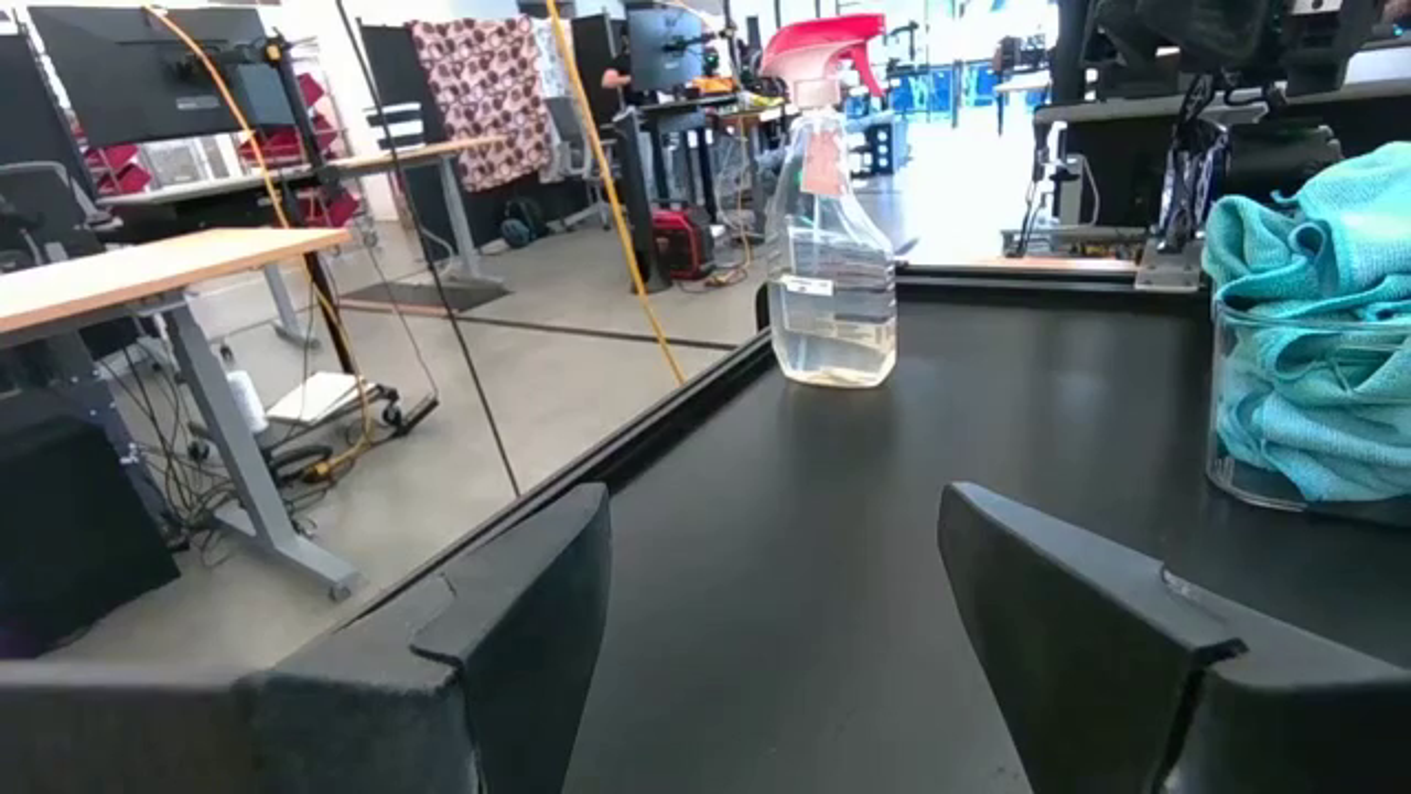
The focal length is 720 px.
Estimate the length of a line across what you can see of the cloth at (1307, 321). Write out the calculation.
True span ≈ 17.0 cm
Edge pixels: (1307, 184), (1307, 497)
Span in the image = 497 - 184 = 313 px
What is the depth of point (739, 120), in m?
4.62
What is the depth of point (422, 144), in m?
4.55
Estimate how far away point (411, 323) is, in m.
3.99
